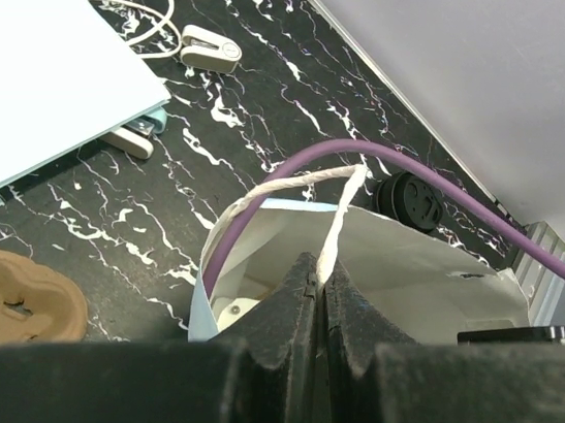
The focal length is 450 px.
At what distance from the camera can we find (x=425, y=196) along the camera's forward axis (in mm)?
552

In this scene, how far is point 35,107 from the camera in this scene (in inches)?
15.82

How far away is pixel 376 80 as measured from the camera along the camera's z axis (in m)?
0.64

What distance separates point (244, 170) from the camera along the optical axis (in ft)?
1.66

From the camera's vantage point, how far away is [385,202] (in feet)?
1.79

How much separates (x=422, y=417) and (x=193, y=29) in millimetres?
541

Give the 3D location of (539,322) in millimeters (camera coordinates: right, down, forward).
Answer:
(380, 165, 622)

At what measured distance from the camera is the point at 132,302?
42.0cm

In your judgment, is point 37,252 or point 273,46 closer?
point 37,252

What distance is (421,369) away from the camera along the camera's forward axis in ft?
0.10

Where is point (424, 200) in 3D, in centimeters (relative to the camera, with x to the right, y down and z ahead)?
(17.9, -1.4, 55.0)

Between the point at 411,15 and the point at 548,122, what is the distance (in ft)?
0.78

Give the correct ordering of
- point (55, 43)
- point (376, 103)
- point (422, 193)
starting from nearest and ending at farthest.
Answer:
1. point (55, 43)
2. point (422, 193)
3. point (376, 103)

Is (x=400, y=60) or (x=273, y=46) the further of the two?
(x=400, y=60)

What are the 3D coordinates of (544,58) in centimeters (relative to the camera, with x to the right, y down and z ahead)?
(32.6, -19.1, 52.1)

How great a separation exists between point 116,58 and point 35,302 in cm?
23.4

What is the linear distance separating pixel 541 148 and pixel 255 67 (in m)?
0.41

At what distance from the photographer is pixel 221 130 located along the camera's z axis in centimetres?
51.2

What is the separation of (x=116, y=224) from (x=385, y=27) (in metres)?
0.46

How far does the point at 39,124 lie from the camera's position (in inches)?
15.69

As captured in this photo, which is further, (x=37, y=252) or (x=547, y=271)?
(x=547, y=271)

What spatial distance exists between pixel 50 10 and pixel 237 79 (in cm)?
19.6

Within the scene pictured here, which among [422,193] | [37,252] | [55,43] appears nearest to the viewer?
[37,252]
